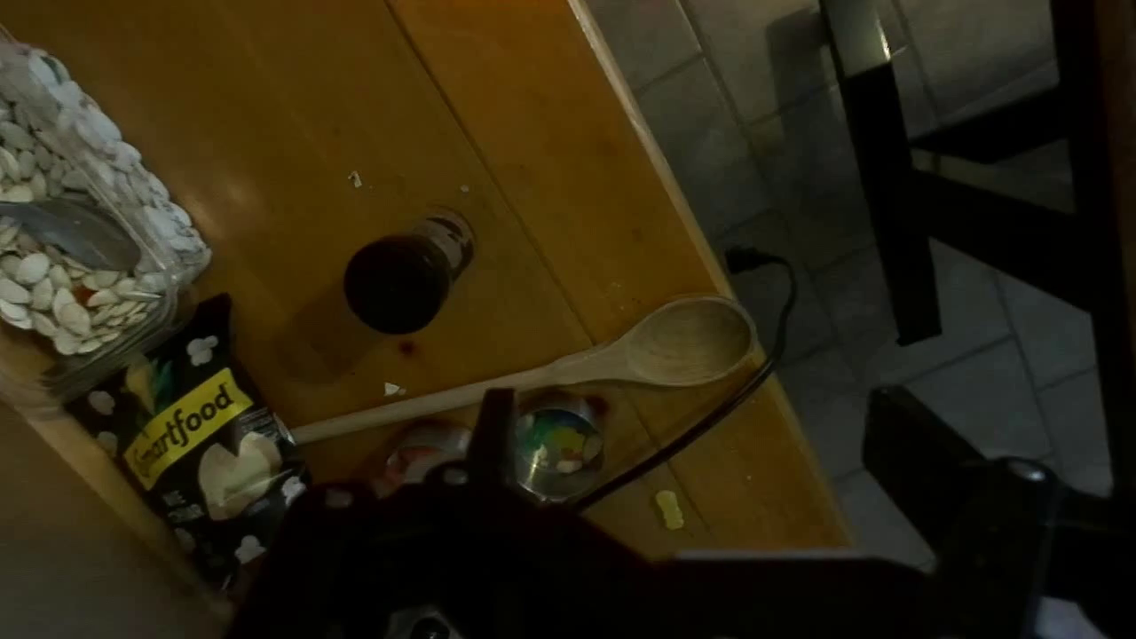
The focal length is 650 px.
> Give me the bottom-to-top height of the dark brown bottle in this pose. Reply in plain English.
I'd say 10.1 centimetres.
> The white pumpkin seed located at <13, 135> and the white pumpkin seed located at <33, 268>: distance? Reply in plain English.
It comes to 7.0 centimetres.
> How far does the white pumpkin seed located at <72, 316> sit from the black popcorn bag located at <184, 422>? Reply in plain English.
~8.2 centimetres
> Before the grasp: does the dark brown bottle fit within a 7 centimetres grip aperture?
Yes
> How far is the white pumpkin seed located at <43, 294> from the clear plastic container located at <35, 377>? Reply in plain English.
Just about 4.8 centimetres.
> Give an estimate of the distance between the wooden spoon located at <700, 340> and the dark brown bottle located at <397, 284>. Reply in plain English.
Best guess: 18.1 centimetres.
